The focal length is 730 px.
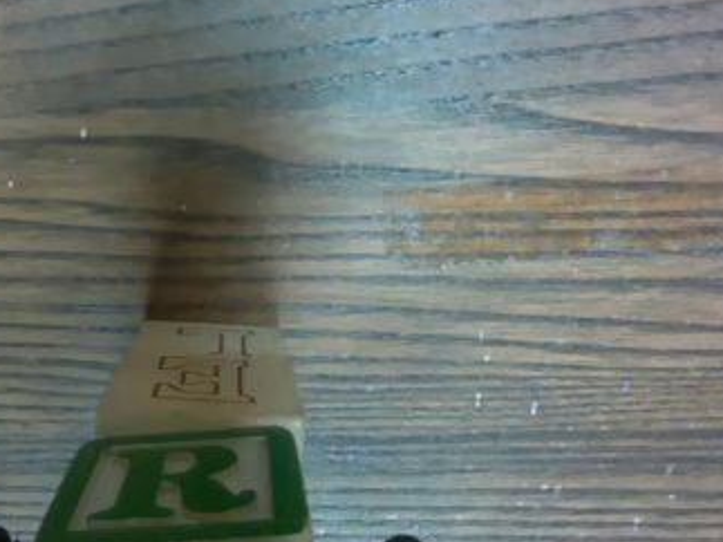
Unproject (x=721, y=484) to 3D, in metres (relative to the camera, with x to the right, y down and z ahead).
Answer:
(0.081, 0.050, 0.184)

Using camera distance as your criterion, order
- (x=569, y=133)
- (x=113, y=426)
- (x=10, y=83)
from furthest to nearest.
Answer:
(x=569, y=133), (x=10, y=83), (x=113, y=426)

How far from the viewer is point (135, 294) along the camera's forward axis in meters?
0.154

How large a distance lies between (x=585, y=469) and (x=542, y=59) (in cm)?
9.2

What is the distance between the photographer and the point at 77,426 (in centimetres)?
15.6

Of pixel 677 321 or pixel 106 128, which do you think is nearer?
pixel 106 128

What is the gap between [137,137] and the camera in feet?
0.486

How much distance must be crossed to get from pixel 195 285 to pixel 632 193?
95mm

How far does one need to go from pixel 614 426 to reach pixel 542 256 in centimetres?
4.4

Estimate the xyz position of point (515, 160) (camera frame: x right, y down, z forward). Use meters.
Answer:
(0.031, -0.023, 0.163)

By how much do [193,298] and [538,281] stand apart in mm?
75

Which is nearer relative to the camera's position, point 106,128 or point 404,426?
point 106,128

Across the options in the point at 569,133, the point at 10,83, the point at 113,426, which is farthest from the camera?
the point at 569,133

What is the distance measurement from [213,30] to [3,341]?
8.1cm

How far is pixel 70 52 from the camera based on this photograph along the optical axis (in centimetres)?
14.3

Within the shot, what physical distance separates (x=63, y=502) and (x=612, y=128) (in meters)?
0.134

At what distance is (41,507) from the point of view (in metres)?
0.158

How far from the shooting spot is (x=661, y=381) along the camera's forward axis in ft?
0.581

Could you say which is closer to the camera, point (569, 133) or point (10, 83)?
point (10, 83)

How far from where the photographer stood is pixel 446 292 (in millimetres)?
165

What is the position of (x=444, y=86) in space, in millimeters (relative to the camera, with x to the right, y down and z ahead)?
(16, -38, 157)

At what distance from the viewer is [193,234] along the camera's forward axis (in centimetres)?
15.4

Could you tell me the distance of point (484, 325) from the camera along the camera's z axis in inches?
6.62
